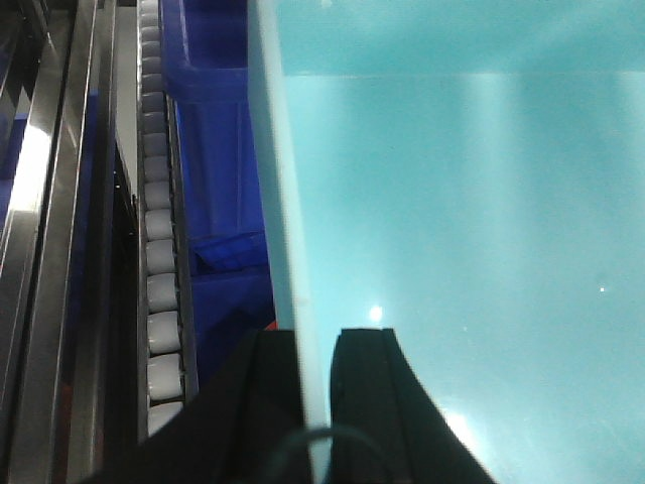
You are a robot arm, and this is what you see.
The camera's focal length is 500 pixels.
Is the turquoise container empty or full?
The turquoise container looks empty.
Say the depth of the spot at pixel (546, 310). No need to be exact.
The spot at pixel (546, 310) sits about 9 inches away.
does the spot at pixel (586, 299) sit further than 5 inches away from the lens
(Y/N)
Y
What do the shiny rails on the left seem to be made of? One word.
Metal
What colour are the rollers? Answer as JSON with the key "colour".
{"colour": "grey"}
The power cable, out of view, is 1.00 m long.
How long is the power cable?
It's 1.00 m long.
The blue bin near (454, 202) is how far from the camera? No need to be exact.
It's roughly 9 inches from the lens.
